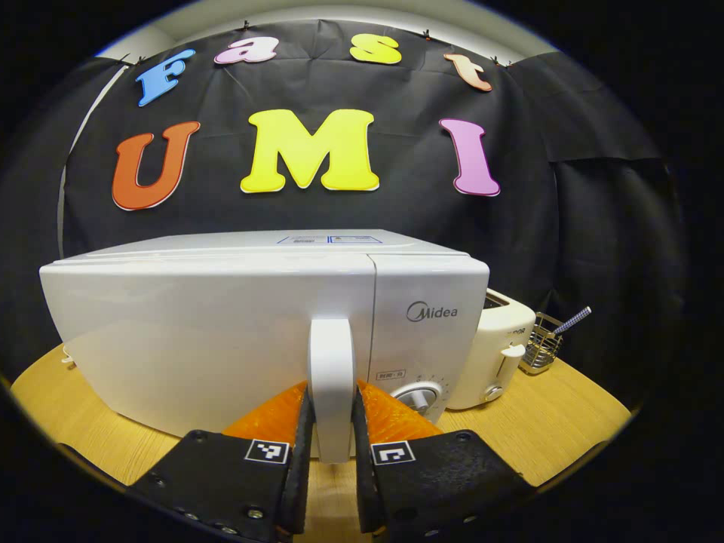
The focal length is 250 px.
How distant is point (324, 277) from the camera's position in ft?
0.351

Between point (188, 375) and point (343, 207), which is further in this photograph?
point (343, 207)

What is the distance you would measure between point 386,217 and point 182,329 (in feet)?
1.755

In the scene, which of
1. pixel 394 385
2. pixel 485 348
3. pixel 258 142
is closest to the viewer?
pixel 394 385

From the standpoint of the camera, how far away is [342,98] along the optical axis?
506mm

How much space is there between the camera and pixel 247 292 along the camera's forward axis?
0.103 metres

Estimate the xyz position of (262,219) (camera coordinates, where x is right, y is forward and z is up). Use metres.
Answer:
(-0.230, 0.514, 0.138)

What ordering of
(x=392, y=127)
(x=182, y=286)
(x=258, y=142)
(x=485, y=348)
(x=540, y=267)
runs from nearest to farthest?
(x=182, y=286) → (x=485, y=348) → (x=258, y=142) → (x=392, y=127) → (x=540, y=267)

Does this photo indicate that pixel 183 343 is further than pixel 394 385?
No

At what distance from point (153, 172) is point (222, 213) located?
0.892 ft

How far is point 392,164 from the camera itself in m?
0.566

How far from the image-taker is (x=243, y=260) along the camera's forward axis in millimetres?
107

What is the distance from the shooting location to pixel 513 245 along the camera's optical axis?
632 mm

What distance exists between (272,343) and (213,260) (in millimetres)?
57

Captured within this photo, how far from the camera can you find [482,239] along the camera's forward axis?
626 millimetres

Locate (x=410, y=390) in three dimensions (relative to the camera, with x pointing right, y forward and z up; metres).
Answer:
(0.032, 0.131, -0.083)

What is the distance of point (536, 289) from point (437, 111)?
72.9 centimetres

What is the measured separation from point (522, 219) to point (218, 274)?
80.7cm

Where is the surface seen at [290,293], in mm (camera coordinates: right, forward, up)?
(-32, 106, -12)

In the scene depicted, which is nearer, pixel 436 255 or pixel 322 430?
pixel 322 430

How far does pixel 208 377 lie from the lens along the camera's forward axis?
0.361 ft

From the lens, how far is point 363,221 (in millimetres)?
567

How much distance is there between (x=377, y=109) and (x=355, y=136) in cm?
13.5
